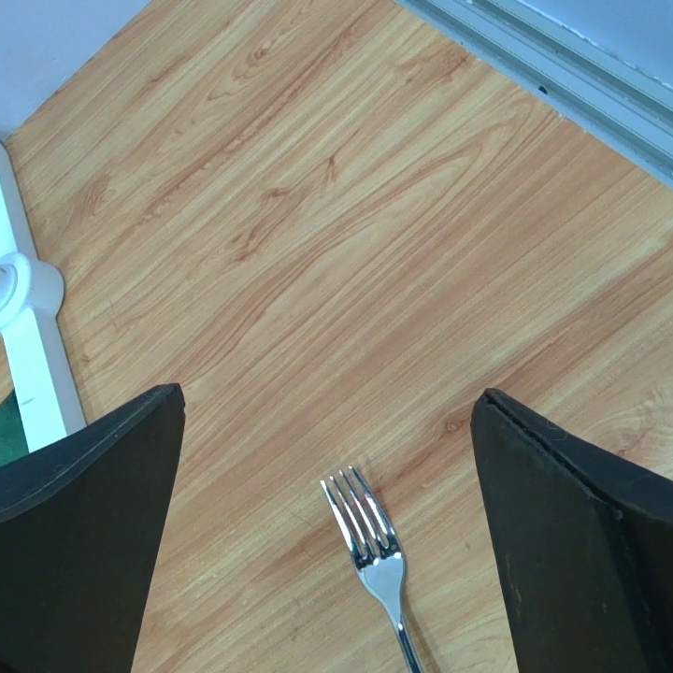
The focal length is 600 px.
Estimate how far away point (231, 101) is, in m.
0.418
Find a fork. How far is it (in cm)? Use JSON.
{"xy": [378, 557], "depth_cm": 26.6}
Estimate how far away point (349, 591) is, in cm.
26.7
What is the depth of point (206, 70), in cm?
44.2
